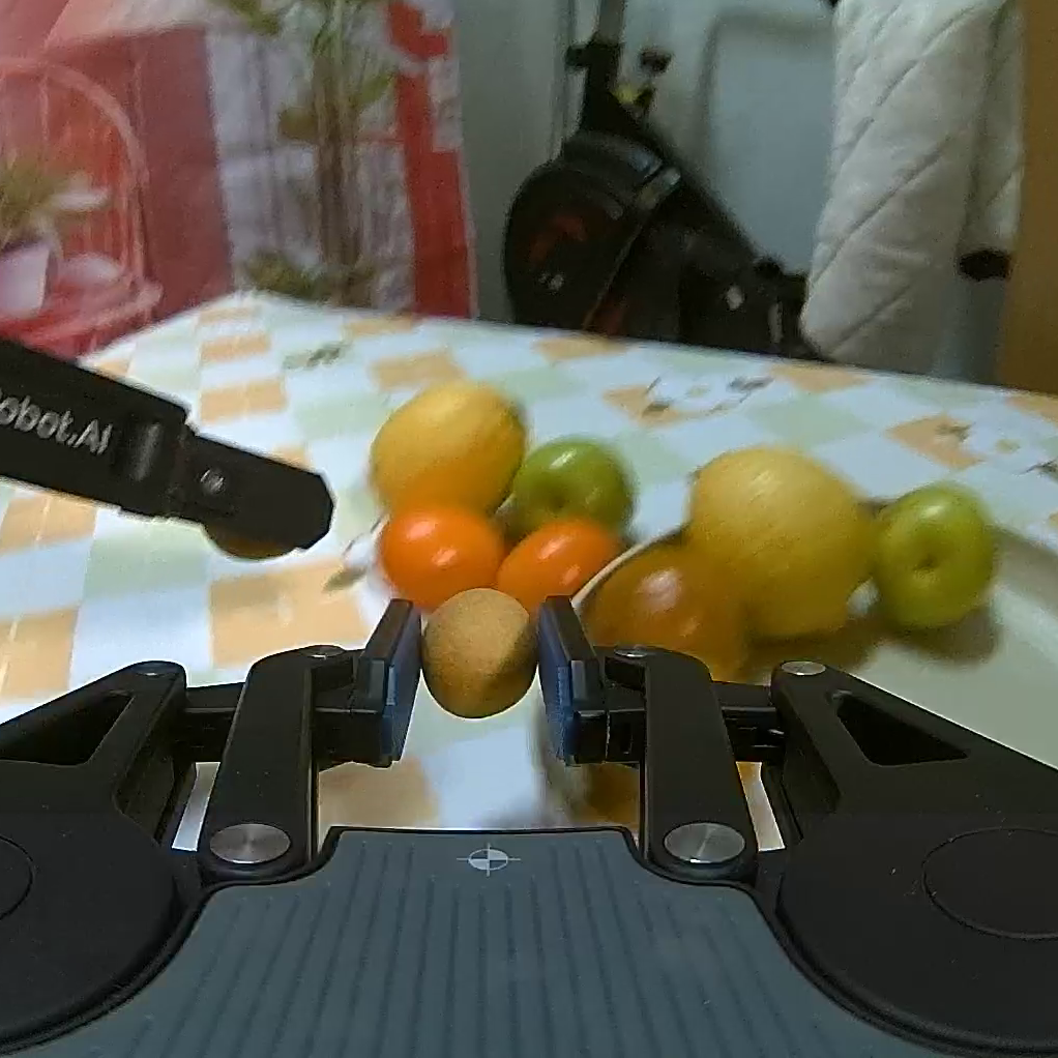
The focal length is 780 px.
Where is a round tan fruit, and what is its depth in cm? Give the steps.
Location: (479, 653)
Edges: (476, 589), (483, 718)
Span in the image = √((483 − 476)² + (718 − 589)²) = 129 px
Real span ≈ 2.3 cm
Depth = focal length × real span ÷ span in the image = 780 × 2.3 ÷ 129 = 13.9 cm
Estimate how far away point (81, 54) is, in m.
0.808
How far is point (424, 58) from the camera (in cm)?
108.6
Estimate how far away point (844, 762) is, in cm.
6.5
